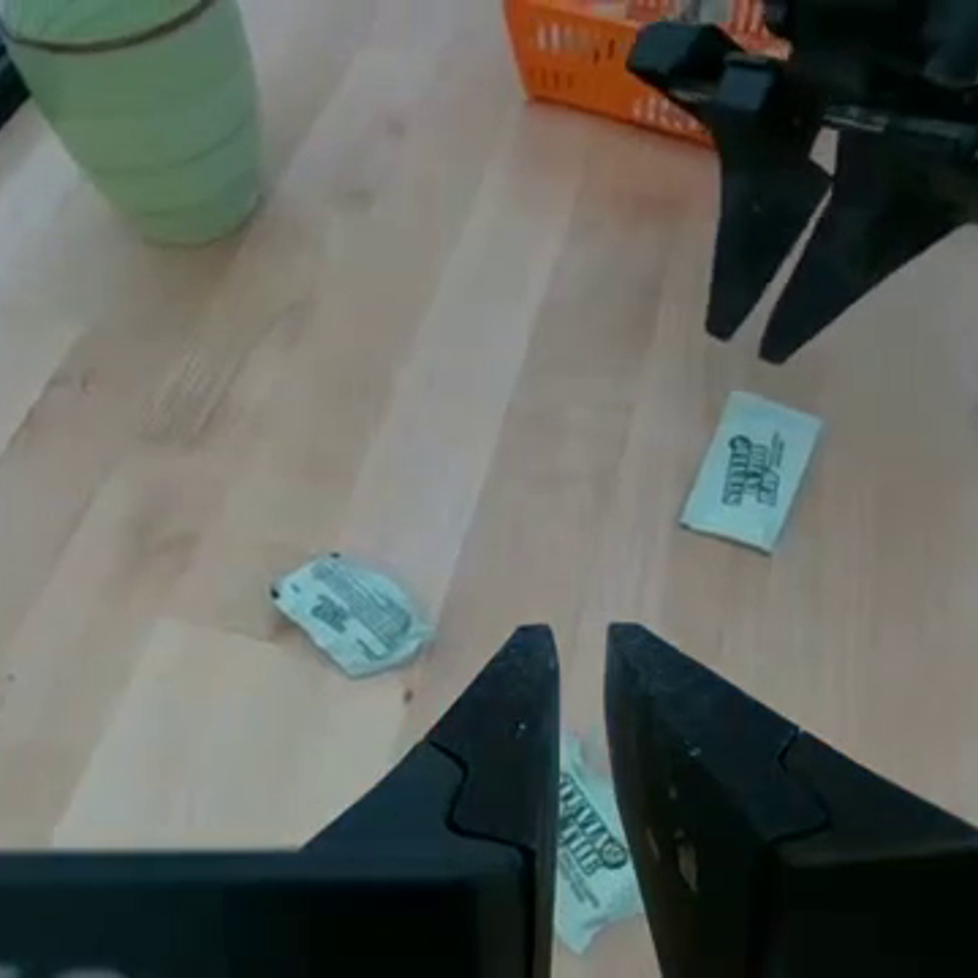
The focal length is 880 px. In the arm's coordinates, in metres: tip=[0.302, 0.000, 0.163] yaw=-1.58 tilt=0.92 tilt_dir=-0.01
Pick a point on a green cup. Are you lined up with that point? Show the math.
Green cup: pixel (137, 66)
Where the gripper would land if lowered straight down: (525, 882)
Offset right in the picture ≈ -0.136 m
Offset up in the picture ≈ 0.254 m
Picture right, in the arm's axes = (cos(yaw), sin(yaw)) = (cos(-1.58), sin(-1.58)) = (-0.009, -1.000)
Picture up, in the arm's axes = (-sin(yaw), cos(yaw)) = (1.000, -0.009)
Move = offset right * picture right + offset up * picture up = -0.136 * (-0.009, -1.000) + 0.254 * (1.000, -0.009) = (0.255, 0.134) m
Target = tip + move = (0.302, 0.000) + (0.255, 0.134) = (0.557, 0.134) m
Distance to move = sqrt(0.255^2 + 0.134^2) = 0.288 m
Lined up (within 0.02 m)? 0.288 >= 0.02, so no
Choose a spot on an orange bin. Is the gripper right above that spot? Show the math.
Orange bin: pixel (571, 80)
Where the gripper would land if lowered straight down: (525, 882)
Offset right in the picture ≈ 0.028 m
Offset up in the picture ≈ 0.349 m
Picture right, in the arm's axes = (cos(yaw), sin(yaw)) = (cos(-1.58), sin(-1.58)) = (-0.009, -1.000)
Picture up, in the arm's axes = (-sin(yaw), cos(yaw)) = (1.000, -0.009)
Move = offset right * picture right + offset up * picture up = 0.028 * (-0.009, -1.000) + 0.349 * (1.000, -0.009) = (0.349, -0.031) m
Target = tip + move = (0.302, 0.000) + (0.349, -0.031) = (0.651, -0.031) m
Distance to move = sqrt(0.349^2 + (-0.031)^2) = 0.350 m
Lined up (within 0.02 m)? 0.350 >= 0.02, so no
